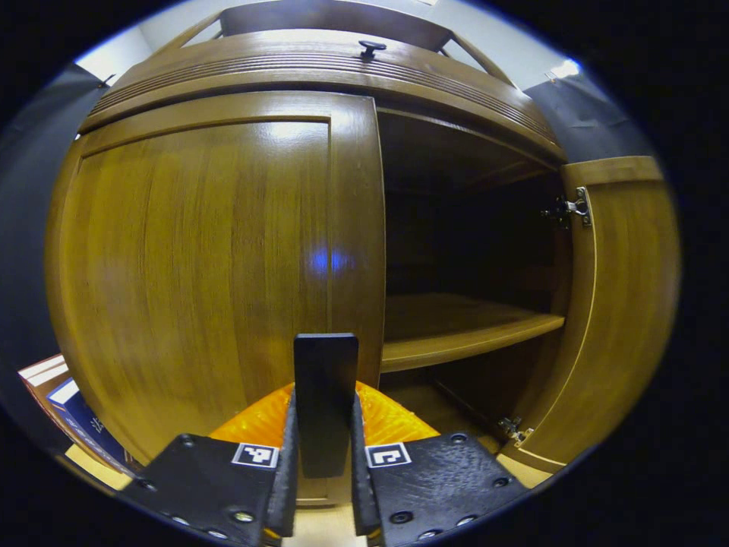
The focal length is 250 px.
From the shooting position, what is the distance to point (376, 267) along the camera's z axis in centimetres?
14.1

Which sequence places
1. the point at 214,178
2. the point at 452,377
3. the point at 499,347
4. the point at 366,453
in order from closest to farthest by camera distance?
the point at 366,453 → the point at 214,178 → the point at 499,347 → the point at 452,377

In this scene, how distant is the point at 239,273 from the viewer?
0.384 feet

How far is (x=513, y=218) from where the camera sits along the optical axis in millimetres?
310

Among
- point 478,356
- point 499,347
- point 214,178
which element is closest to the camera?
point 214,178

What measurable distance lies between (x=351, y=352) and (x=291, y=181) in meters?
0.107

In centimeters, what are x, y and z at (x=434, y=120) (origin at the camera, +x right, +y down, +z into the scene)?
(6.3, -13.9, 15.5)

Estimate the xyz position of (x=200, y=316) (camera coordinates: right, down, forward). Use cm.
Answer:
(-9.0, 2.8, 11.1)

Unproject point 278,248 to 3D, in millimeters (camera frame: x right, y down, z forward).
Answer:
(-46, -16, 123)

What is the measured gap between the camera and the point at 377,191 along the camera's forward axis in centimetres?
13.8

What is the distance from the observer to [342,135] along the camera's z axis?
0.418 ft

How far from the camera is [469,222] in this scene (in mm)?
421

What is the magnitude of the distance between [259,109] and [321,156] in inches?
2.26

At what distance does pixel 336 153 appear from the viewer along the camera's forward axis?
0.127m

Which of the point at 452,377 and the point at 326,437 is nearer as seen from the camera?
the point at 326,437

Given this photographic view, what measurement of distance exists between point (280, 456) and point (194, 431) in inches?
5.08

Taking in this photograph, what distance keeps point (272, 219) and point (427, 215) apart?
44.2 cm

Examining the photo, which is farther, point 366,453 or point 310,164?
point 310,164

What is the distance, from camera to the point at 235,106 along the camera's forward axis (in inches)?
4.02

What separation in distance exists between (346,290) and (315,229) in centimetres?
4.3

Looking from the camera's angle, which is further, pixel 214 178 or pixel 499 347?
pixel 499 347

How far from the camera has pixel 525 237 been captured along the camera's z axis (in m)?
0.290

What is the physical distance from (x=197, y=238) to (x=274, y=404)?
0.361 ft
